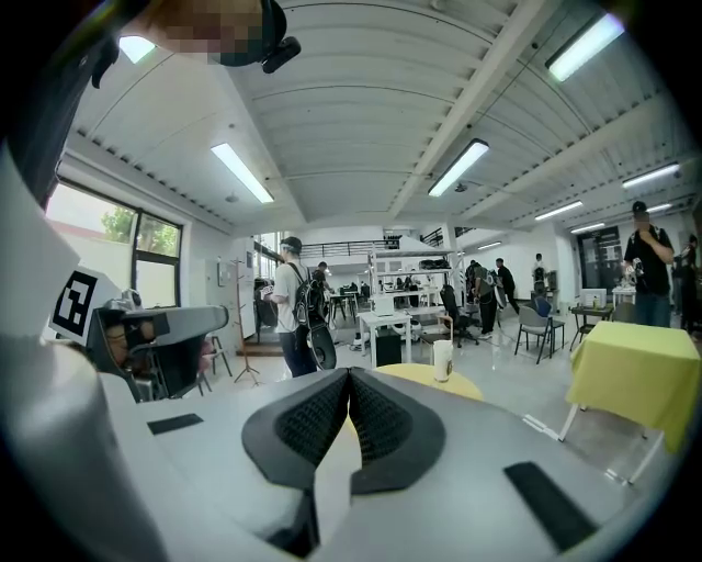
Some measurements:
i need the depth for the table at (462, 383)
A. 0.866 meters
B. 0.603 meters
B
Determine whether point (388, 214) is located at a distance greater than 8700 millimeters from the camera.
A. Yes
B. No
B
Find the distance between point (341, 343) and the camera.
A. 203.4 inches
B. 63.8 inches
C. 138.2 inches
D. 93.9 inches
C
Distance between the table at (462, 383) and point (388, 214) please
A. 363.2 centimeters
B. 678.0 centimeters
A
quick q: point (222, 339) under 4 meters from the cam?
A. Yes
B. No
A
